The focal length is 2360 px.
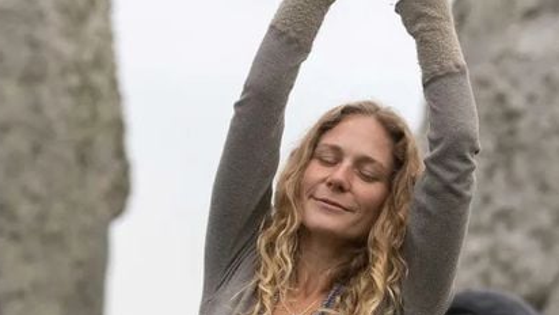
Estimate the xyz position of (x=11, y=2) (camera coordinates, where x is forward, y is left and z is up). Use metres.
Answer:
(12.31, 1.40, 0.81)

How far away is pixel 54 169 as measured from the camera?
40.1 feet

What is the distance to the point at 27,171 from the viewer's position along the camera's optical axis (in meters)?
12.1

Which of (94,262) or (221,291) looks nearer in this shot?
(221,291)

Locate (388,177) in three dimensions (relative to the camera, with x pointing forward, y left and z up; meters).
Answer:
(4.63, -0.21, -0.04)

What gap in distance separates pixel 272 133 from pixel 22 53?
25.8 ft

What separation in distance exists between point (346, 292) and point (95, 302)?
7.88 metres

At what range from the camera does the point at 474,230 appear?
40.8 ft

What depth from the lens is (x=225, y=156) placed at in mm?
4558

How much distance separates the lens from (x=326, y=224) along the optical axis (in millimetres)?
4557

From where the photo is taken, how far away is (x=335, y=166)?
182 inches

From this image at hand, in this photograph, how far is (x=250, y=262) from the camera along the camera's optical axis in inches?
182

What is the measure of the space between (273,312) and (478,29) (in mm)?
8431

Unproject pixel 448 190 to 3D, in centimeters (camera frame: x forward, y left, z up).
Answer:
(446, -32, -6)

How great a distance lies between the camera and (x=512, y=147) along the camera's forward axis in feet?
41.0

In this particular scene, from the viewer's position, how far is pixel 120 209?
1262 cm

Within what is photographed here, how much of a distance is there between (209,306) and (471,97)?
649 millimetres

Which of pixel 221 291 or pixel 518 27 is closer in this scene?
pixel 221 291

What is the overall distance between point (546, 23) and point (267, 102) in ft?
27.4

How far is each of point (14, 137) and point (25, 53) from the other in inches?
17.8
